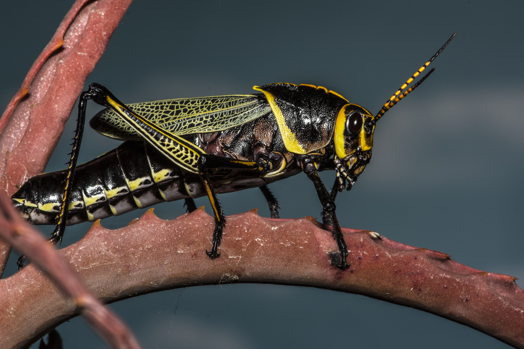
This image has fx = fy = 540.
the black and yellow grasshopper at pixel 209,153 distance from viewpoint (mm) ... 88
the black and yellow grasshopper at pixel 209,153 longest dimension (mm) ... 71
